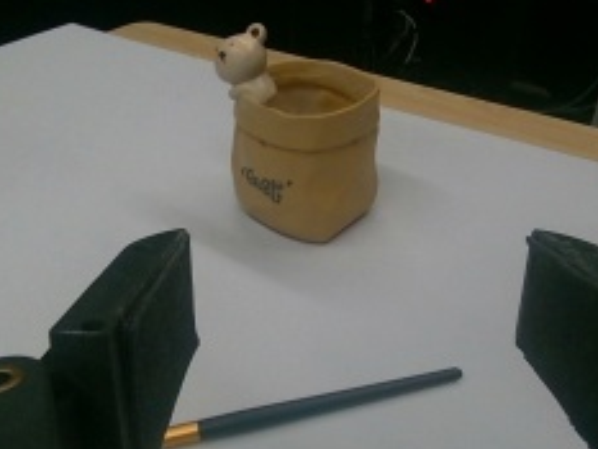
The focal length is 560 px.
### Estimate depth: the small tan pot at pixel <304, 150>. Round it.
27 centimetres

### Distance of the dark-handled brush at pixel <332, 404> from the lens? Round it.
22 centimetres

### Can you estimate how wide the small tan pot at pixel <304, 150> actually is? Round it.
8 centimetres

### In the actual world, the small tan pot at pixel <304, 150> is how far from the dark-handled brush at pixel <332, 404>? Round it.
12 centimetres

